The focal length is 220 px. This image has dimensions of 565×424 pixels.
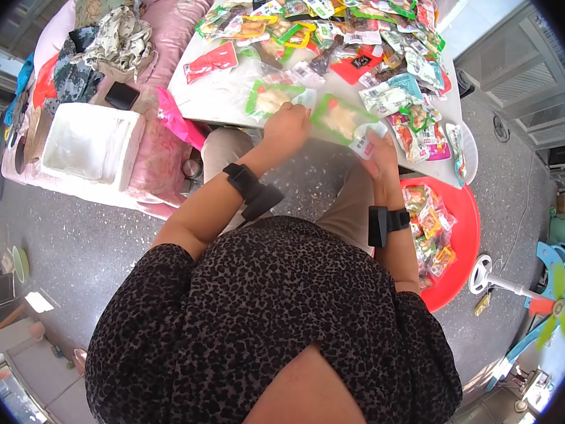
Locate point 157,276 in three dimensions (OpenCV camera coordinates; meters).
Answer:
(-0.122, 0.063, 0.179)

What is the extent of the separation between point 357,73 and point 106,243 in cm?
133.6

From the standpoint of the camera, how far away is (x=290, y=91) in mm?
410

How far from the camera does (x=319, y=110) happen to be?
1.268ft

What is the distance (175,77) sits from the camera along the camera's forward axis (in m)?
0.42

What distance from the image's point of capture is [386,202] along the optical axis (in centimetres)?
36.2

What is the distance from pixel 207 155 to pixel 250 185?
7.60 inches

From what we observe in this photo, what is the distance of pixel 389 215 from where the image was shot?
35.0cm

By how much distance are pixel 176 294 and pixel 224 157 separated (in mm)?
330

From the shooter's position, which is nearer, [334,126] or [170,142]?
[334,126]

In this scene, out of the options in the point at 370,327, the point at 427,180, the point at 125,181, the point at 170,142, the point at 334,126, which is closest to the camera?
the point at 370,327

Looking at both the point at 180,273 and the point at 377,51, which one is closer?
the point at 180,273

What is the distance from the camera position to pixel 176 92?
16.38 inches

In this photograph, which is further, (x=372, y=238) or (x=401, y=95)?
(x=401, y=95)

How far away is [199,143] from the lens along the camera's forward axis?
533 millimetres

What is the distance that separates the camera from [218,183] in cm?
30.8

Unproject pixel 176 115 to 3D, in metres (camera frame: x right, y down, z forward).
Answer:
(-0.242, -0.222, 0.417)

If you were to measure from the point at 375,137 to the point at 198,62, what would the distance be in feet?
1.43

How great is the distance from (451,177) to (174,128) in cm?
68.9

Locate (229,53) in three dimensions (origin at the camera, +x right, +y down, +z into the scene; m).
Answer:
(-0.118, -0.367, 0.391)

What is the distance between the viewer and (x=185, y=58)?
410 mm

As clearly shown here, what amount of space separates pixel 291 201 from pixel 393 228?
57.4 cm

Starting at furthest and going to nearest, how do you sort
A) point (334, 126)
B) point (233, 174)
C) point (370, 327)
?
point (334, 126) → point (233, 174) → point (370, 327)
